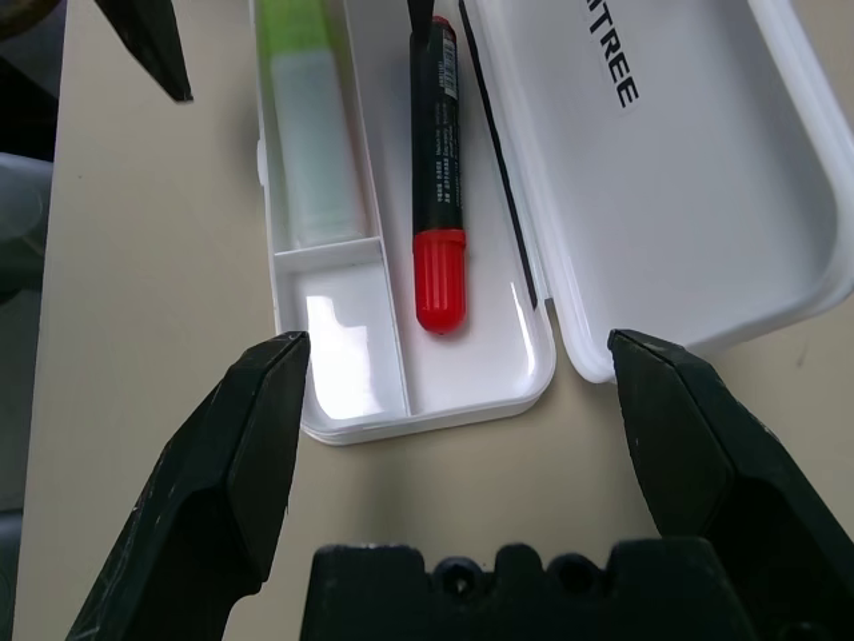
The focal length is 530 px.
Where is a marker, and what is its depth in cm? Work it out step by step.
Pixel: (438, 172)
Edges: (413, 167), (459, 167)
Size in pixels = 459 - 413 = 46 px
True size ≈ 1.6 cm
Distance = focal length · true size / size in pixels = 530 · 1.6 / 46 = 18.4 cm
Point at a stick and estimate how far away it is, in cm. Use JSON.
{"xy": [307, 135], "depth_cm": 19.4}
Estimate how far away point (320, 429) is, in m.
0.163
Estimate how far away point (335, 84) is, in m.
0.202
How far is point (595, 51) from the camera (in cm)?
15.0
